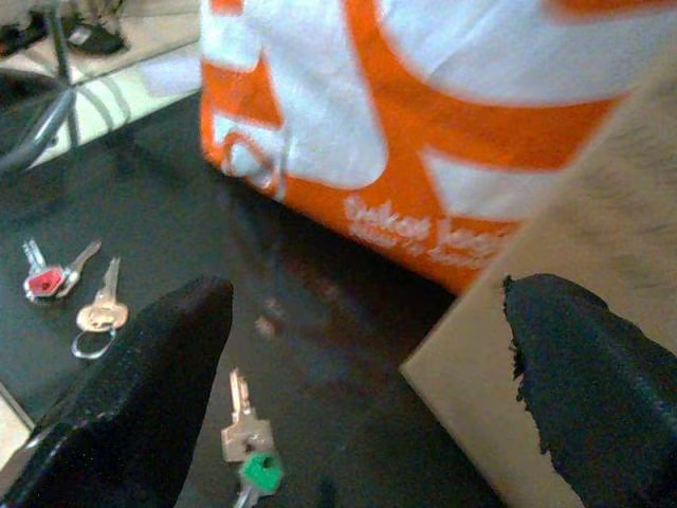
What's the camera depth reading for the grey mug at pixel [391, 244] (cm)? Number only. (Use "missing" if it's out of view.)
missing

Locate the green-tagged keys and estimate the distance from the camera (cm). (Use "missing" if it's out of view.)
[252, 456], 21.9cm

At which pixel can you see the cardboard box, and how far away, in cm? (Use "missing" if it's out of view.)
[632, 243], 11.9cm

